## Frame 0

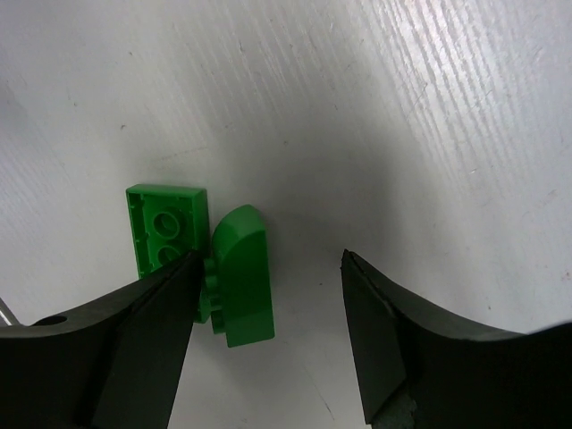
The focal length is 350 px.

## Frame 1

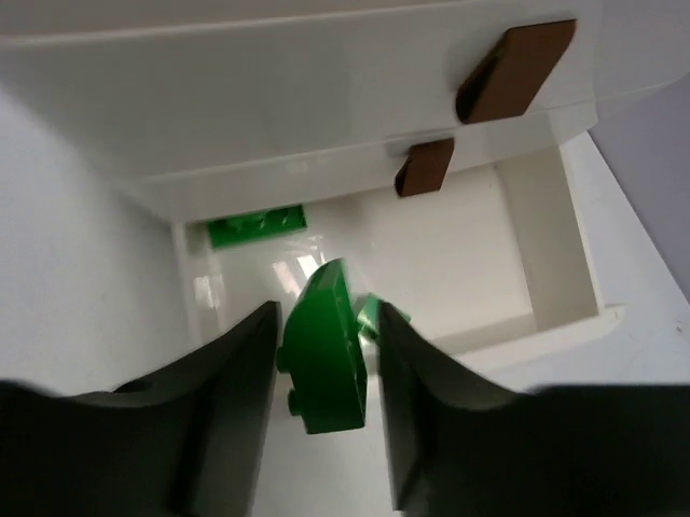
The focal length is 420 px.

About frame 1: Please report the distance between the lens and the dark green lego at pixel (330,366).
0.132 meters.

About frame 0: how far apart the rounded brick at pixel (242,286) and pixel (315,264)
0.039 meters.

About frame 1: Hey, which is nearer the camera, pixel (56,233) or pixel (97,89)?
Pixel (97,89).

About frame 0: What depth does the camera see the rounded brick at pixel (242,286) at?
0.130 meters.

